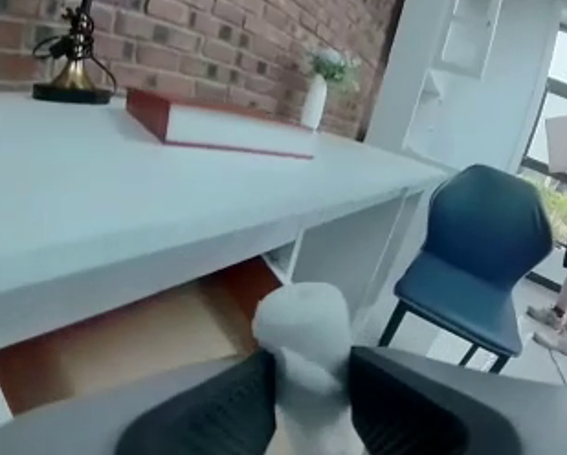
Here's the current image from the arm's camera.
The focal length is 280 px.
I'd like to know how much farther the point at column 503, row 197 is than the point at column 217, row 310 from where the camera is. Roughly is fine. 468 mm behind.
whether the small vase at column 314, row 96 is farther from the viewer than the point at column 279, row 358 Yes.
